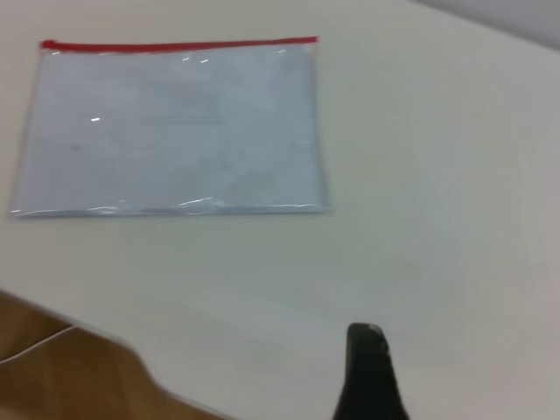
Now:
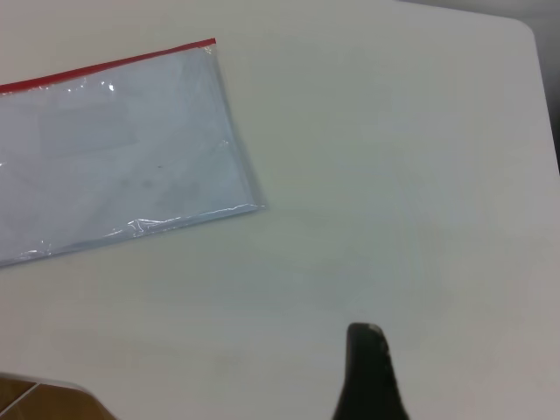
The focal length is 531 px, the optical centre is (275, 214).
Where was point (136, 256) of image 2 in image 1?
[203, 232]
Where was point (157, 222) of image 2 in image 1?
[227, 204]
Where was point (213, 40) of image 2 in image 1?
[316, 39]
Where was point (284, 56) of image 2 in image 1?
[381, 68]
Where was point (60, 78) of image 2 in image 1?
[166, 49]
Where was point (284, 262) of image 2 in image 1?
[339, 269]
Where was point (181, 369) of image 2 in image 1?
[223, 347]
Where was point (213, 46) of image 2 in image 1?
[315, 44]
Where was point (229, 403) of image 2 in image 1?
[261, 390]
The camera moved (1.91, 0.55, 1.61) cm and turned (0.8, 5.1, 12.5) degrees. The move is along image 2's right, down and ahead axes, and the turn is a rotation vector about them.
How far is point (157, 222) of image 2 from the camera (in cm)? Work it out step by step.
Same point in image 1: (227, 204)
Lens distortion: small
Without the rotation = (227, 204) rotated by (-0.8, -5.1, -12.5) degrees = (179, 227)
Shift in x = 179 − 157 = 22 px
Pixels from centre = 179 − 275 = -96 px
Depth = (focal length × move right − pixels from centre × move ahead) / shift = (531 × 1.91 − (-96) × 1.61) / 22 = (1014.21 − (-154.56)) / 22 = 1168.77 / 22 = 53.1 cm
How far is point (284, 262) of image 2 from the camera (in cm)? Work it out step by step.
Same point in image 1: (339, 269)
Lens distortion: small
Without the rotation = (339, 269) rotated by (-0.8, -5.1, -12.5) degrees = (303, 266)
Shift in x = 303 − 284 = 19 px
Pixels from centre = 303 − 275 = 28 px
Depth = (focal length × move right − pixels from centre × move ahead) / shift = (531 × 1.91 − 28 × 1.61) / 19 = (1014.21 − 45.08) / 19 = 969.13 / 19 = 51.0 cm
